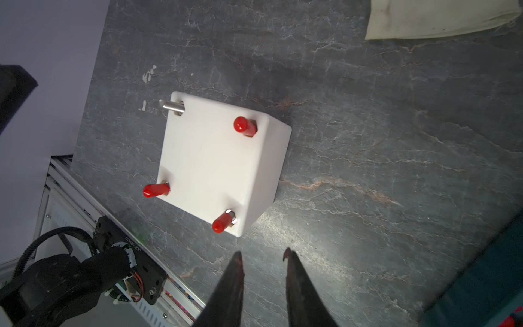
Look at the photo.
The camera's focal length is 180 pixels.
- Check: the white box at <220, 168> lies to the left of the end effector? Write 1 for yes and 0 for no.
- 1
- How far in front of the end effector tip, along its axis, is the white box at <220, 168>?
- 8.6 cm.
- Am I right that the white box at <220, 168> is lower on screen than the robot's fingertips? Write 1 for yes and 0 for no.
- 0.
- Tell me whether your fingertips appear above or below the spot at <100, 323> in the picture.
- Above.
